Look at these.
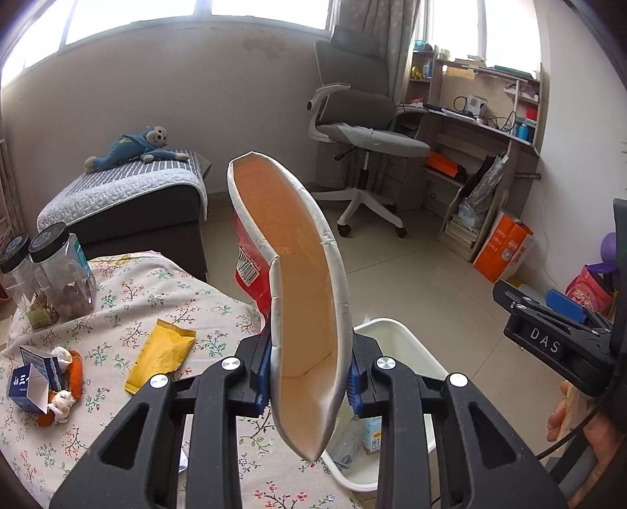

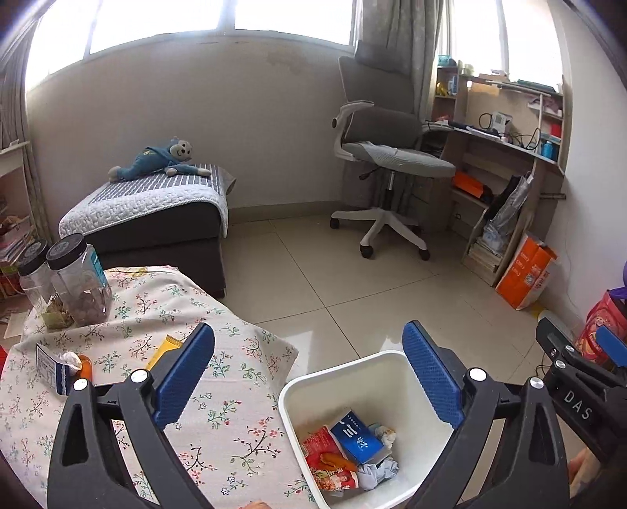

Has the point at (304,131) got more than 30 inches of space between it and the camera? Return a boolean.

true

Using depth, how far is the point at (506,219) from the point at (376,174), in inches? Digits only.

30.1

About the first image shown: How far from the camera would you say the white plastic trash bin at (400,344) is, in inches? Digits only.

14.6

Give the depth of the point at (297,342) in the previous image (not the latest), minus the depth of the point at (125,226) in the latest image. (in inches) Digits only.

-16.6

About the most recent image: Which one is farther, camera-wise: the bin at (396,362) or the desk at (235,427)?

bin

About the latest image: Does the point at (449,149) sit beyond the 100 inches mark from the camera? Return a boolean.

false

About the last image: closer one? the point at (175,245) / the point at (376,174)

point at (175,245)

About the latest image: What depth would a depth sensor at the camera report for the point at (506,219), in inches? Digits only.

32.2

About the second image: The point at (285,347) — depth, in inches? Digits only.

19.1

